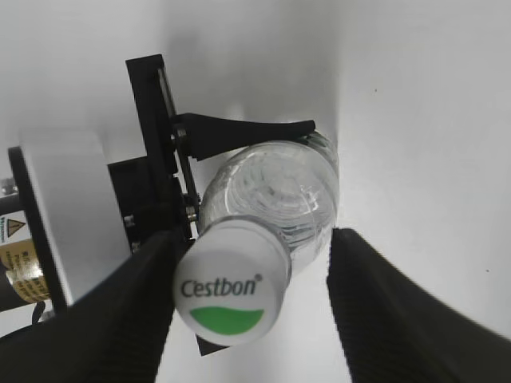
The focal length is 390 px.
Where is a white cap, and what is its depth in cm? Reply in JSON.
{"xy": [231, 279], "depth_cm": 10.7}
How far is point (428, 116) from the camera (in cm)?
25.2
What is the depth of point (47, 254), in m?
0.125
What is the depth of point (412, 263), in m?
0.281
